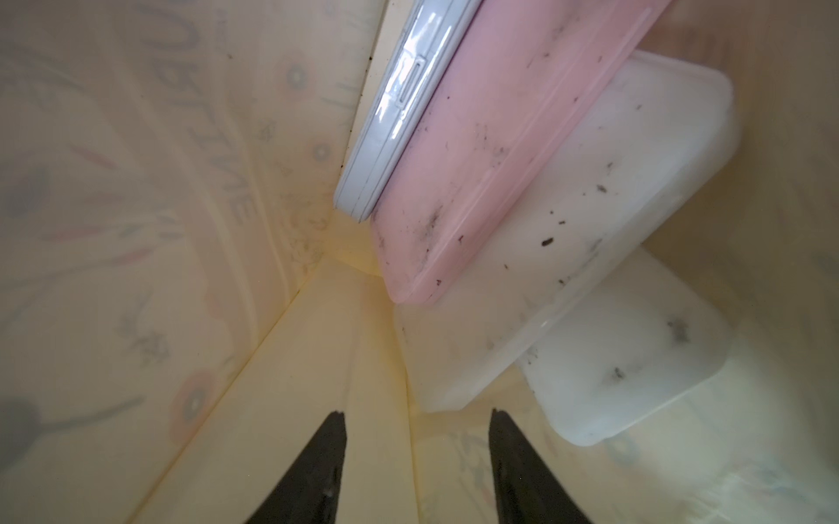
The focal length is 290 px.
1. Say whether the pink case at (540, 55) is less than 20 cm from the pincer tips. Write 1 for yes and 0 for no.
1
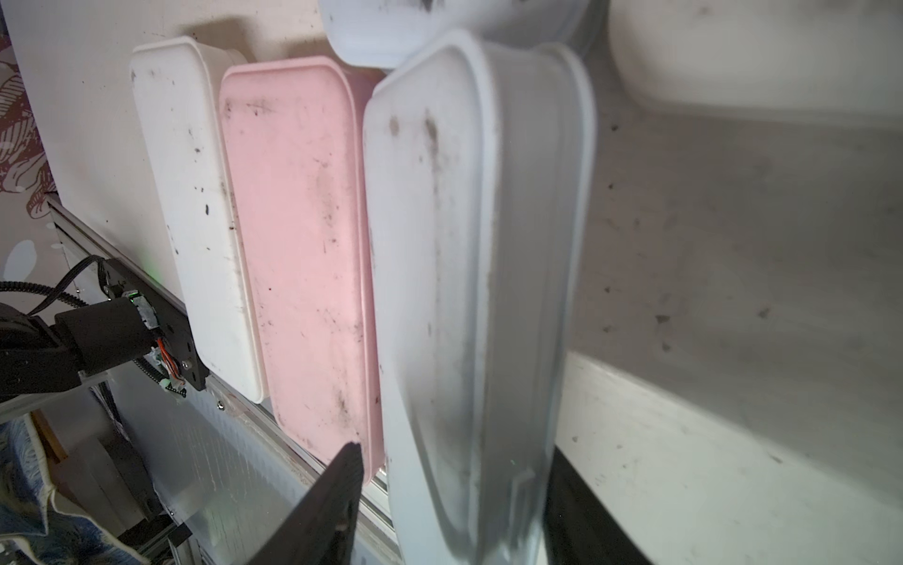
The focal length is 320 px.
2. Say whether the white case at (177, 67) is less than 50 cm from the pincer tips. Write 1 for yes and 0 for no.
1
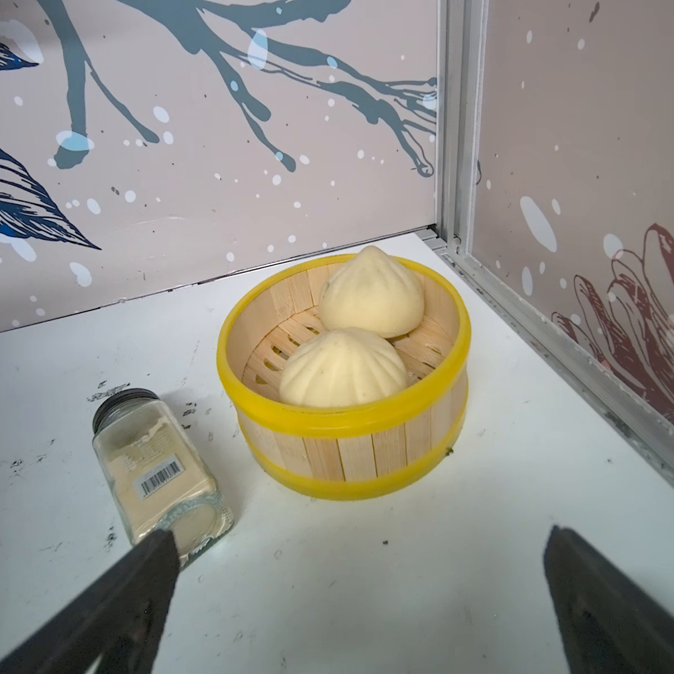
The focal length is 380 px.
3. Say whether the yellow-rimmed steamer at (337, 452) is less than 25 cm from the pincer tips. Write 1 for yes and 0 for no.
1
